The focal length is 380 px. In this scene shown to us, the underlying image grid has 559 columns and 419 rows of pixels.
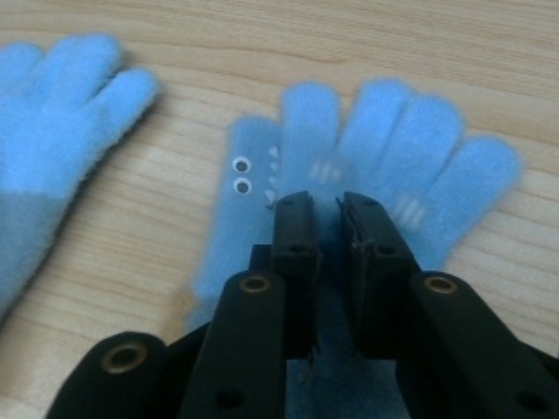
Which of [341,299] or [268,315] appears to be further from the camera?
[341,299]

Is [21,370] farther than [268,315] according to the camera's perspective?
Yes

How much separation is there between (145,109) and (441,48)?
4.54 inches

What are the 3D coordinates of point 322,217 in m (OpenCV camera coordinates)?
(0.011, 0.002, 0.100)

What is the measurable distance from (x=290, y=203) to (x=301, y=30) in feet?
0.302

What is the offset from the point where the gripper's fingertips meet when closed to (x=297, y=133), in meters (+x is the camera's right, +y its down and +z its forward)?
(-0.006, -0.030, 0.004)

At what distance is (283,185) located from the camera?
10.7 cm

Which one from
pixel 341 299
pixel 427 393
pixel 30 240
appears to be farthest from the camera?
pixel 30 240

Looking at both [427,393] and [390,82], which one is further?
[390,82]

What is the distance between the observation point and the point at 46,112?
0.422 ft

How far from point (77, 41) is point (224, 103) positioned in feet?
0.197

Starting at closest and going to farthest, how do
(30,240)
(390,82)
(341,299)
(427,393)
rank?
(427,393)
(341,299)
(30,240)
(390,82)

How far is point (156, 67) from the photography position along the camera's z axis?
151mm

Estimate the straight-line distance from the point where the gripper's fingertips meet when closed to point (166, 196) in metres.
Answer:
0.052

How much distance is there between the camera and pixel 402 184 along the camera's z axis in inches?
4.06

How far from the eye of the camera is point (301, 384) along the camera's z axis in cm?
8.5

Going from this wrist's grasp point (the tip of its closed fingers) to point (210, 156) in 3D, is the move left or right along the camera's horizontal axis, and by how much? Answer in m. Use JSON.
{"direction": "left", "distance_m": 0.035}

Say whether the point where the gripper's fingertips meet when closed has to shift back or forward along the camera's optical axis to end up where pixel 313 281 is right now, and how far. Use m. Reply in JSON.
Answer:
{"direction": "back", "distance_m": 0.036}

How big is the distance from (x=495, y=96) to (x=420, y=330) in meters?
0.109

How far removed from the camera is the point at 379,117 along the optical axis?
116 millimetres

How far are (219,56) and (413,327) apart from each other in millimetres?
126

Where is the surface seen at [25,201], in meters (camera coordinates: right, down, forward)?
(-0.077, -0.002, 0.116)

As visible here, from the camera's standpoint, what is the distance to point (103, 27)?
0.531 ft

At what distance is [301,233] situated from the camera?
82 mm

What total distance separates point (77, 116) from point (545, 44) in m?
0.173

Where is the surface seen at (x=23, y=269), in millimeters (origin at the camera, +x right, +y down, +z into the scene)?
(-74, 18, 111)

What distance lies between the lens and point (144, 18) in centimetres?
16.2
